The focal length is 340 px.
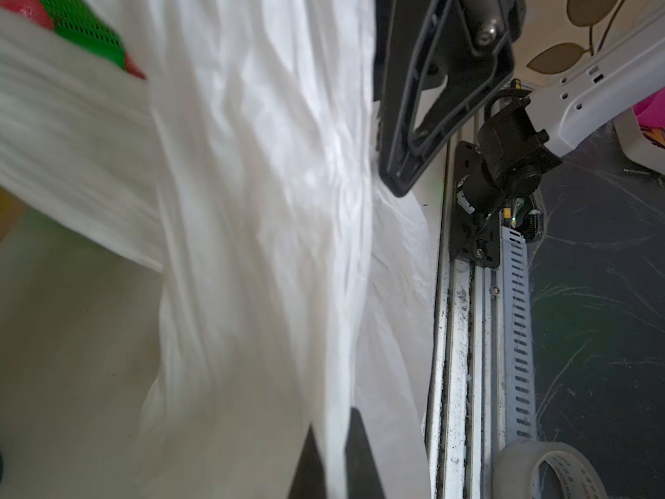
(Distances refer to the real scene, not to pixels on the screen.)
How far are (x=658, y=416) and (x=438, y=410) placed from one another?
295 mm

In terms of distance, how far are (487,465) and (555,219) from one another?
0.350 meters

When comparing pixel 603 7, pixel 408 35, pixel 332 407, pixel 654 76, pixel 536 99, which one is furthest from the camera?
pixel 603 7

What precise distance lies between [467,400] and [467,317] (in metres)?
0.091

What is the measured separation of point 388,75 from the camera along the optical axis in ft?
0.319

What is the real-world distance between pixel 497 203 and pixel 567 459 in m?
0.275

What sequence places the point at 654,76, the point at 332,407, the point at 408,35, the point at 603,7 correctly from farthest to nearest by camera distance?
the point at 603,7
the point at 654,76
the point at 408,35
the point at 332,407

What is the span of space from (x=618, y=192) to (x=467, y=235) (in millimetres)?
331

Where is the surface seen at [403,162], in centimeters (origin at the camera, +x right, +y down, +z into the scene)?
(2.3, -2.6, 10.7)

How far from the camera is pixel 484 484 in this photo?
1.197 ft

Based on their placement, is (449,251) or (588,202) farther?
(588,202)

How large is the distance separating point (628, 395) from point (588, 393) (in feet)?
0.195

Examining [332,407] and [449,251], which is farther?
[449,251]

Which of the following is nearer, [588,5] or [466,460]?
[466,460]

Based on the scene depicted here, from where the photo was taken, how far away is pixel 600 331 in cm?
46.3

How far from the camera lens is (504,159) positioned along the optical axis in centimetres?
38.8

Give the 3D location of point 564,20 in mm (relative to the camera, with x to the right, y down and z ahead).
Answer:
(398, -366, 563)

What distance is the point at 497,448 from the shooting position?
38.0 centimetres

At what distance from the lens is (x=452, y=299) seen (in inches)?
17.41

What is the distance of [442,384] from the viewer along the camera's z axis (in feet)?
1.308

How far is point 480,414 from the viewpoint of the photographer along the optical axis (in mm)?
392

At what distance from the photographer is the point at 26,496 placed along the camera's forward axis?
0.976ft

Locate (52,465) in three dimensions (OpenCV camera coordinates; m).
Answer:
(-0.241, 0.173, 0.308)
